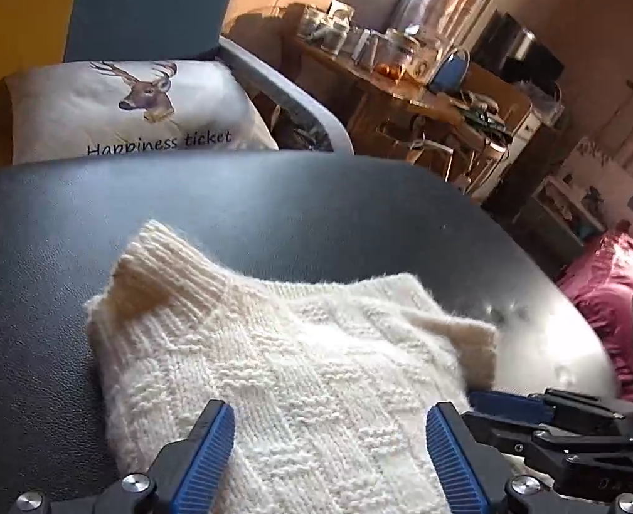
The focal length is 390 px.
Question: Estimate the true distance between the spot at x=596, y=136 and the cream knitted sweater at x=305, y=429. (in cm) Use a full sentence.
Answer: The 3D distance between the spot at x=596, y=136 and the cream knitted sweater at x=305, y=429 comes to 294.9 centimetres.

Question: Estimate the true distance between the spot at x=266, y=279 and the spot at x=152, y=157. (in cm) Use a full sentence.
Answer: The 3D distance between the spot at x=266, y=279 and the spot at x=152, y=157 comes to 18.9 centimetres.

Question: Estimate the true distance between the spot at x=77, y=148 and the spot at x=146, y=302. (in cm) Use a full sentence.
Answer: The 3D distance between the spot at x=77, y=148 and the spot at x=146, y=302 comes to 50.3 centimetres.

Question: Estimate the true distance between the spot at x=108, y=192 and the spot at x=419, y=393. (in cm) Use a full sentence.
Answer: The 3D distance between the spot at x=108, y=192 and the spot at x=419, y=393 comes to 29.2 centimetres.

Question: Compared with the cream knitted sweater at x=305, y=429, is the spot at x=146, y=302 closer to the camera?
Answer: No.

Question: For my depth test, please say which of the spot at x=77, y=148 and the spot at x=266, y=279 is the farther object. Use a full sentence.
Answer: From the camera's viewpoint, the farther of the spot at x=77, y=148 and the spot at x=266, y=279 is the spot at x=77, y=148.

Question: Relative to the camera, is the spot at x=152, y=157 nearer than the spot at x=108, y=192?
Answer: No.

